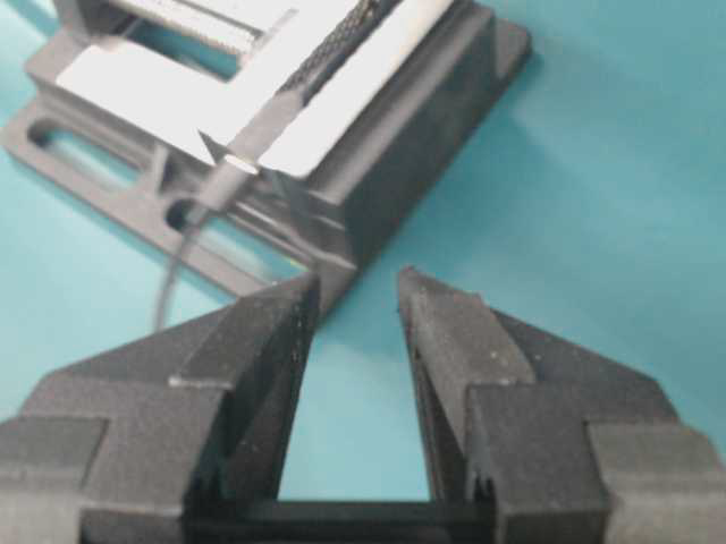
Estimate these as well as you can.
Of pixel 656,83 and pixel 622,328, the one sitting further away is pixel 656,83.
Of pixel 716,64 and pixel 497,431, the lower depth value goes to pixel 497,431.
Measured in 3D, the distance from pixel 716,64 to pixel 497,431 is 28cm.
The camera sees pixel 363,355 at a depth of 29cm.
The camera is separated from pixel 705,162 by 29cm.
